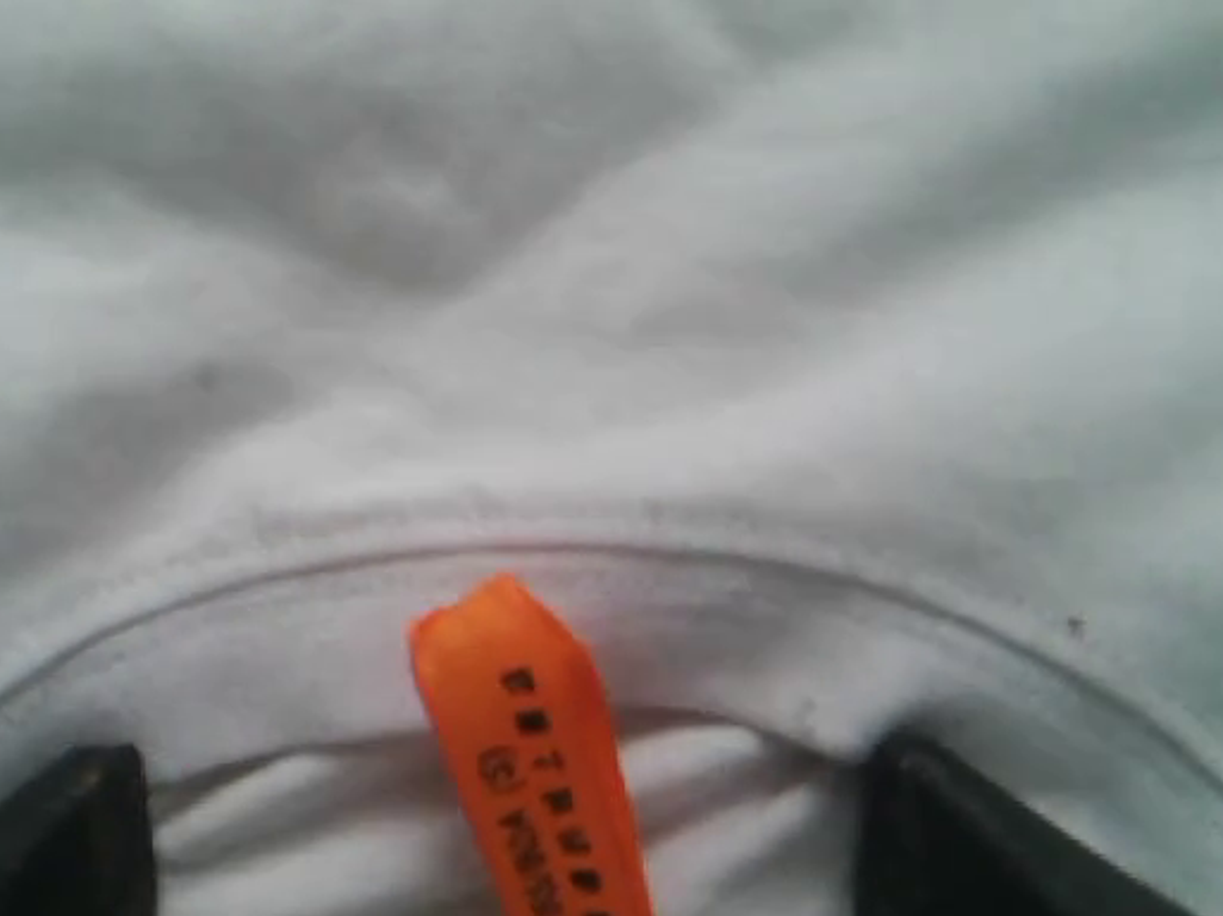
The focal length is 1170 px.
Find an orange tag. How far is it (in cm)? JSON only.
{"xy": [513, 697], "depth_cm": 10.1}
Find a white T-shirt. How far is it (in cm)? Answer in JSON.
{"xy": [187, 335], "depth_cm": 10.5}
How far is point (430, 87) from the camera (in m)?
0.103
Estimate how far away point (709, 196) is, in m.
0.107
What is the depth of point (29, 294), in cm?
10.5
